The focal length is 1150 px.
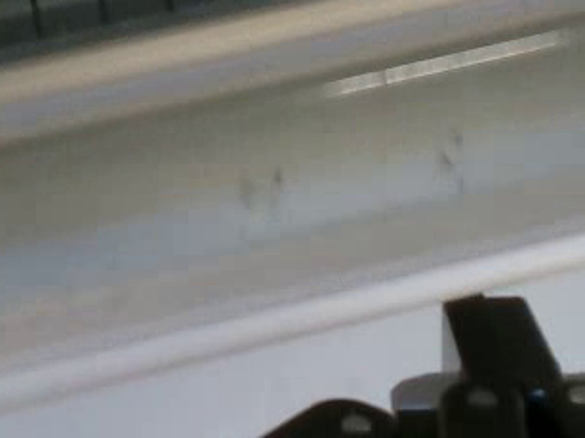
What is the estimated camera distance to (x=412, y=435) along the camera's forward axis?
0.140 metres

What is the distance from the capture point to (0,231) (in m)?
0.404

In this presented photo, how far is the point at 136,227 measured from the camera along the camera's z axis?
1.323 feet

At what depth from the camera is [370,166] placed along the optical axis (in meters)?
0.410

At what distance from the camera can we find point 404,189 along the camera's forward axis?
1.332 ft
